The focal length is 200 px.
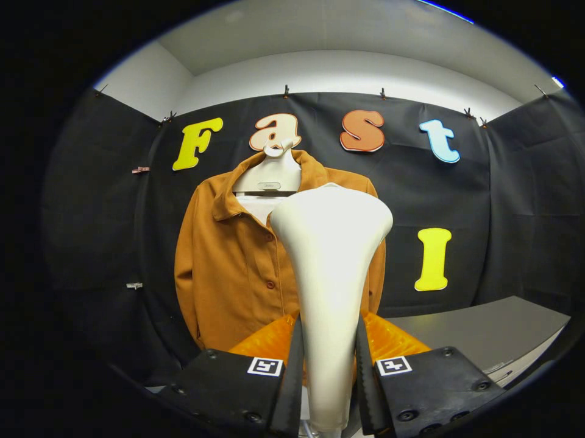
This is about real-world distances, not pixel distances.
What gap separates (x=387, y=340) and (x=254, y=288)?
0.271 metres

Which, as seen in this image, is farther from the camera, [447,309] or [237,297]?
[447,309]

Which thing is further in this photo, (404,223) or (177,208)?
(177,208)

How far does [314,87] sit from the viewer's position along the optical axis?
2.944 ft

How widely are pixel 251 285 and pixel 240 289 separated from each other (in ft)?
0.084

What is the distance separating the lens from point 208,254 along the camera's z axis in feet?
1.187

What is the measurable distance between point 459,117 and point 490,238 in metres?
0.838

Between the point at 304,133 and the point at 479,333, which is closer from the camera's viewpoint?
the point at 479,333

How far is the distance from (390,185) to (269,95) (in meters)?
0.871

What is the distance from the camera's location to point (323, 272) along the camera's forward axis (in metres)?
0.112

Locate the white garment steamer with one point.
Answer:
(329, 255)

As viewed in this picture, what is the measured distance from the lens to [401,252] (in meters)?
0.714

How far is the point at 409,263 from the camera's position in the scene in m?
0.705

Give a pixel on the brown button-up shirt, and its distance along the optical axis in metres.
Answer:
[229, 267], 0.340 metres

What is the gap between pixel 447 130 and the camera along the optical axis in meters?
0.710

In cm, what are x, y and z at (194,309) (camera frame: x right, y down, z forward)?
(-24.1, 23.2, 37.7)

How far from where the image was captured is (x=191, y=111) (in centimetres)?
107.9

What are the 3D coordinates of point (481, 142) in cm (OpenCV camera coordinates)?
(105.2, -55.0, 67.9)

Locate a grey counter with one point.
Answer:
(485, 334)

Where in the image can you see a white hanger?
(271, 173)

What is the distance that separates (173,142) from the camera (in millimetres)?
1030
